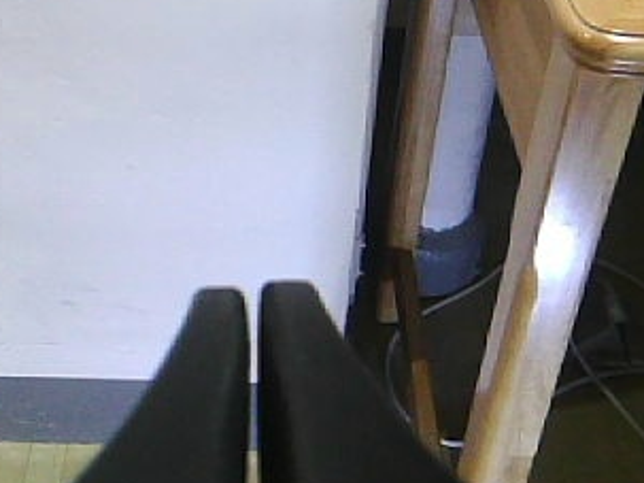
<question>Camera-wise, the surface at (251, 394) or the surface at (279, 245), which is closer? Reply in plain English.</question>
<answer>Pretty sure it's the surface at (251, 394).</answer>
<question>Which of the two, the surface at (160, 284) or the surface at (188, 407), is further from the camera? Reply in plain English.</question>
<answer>Looks like the surface at (160, 284).</answer>
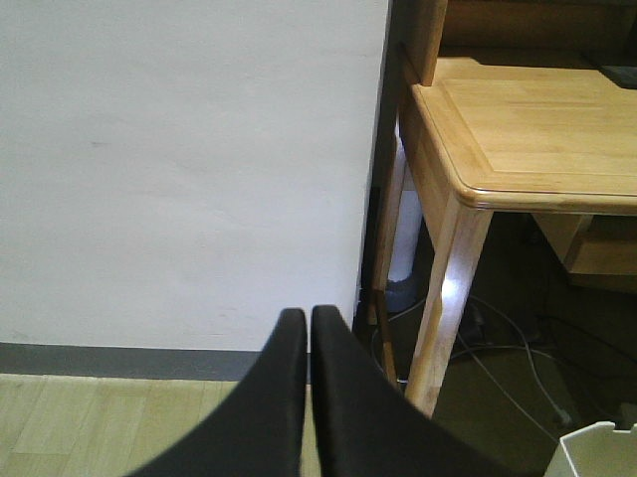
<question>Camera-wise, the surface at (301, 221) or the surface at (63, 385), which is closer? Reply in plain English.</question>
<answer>Pretty sure it's the surface at (301, 221).</answer>
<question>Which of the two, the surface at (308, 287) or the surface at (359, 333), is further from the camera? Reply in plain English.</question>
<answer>Looks like the surface at (359, 333).</answer>
